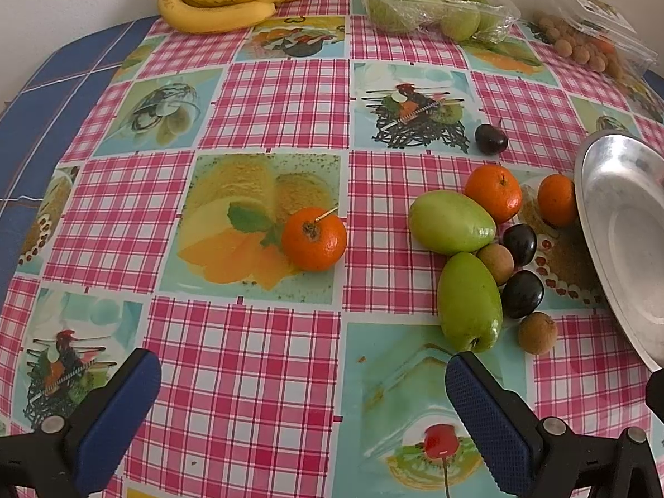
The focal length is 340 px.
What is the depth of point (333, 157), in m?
0.25
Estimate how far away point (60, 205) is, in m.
0.27
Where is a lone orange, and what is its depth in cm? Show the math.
Pixel: (314, 239)
Endpoints: (281, 240), (347, 238)
Span in the image = √((347 − 281)² + (240 − 238)²) = 66 px
Actual span ≈ 3.8 cm
Distance from the camera = focal length × actual span ÷ span in the image = 340 × 3.8 ÷ 66 = 19.6 cm
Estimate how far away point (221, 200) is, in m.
0.25
